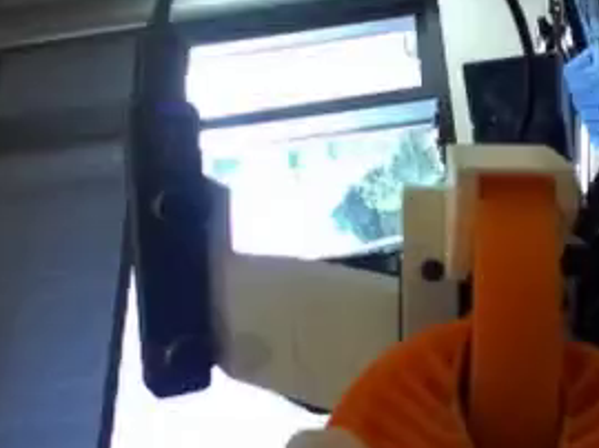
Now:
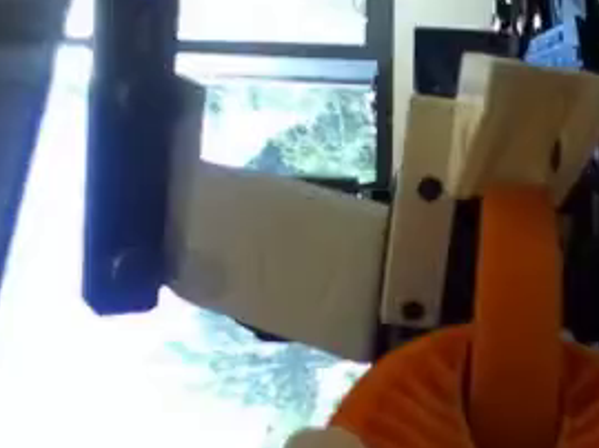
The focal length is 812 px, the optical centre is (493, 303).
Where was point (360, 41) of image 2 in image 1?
[417, 82]
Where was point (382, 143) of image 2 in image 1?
hidden
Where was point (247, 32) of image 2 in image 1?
[308, 92]
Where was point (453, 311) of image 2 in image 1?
hidden
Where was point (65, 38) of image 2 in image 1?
hidden
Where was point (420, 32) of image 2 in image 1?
[468, 67]
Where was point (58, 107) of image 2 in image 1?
hidden
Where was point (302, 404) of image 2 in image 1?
hidden
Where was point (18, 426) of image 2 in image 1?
out of view
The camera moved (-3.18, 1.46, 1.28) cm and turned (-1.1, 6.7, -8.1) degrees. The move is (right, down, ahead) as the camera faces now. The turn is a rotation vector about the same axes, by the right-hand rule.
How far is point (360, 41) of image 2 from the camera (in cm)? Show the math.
Match in image 1: (417, 82)
Lens distortion: small
With the camera's turn undone = (417, 82) rotated by (1.1, -6.7, 8.1) degrees = (353, 46)
Shift in x = 353 − 360 = -7 px, too small to triangulate
Depth ≈ 287.1 cm
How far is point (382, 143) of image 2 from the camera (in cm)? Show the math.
Match in image 1: hidden, so can't triangulate
Depth ≈ 266.4 cm
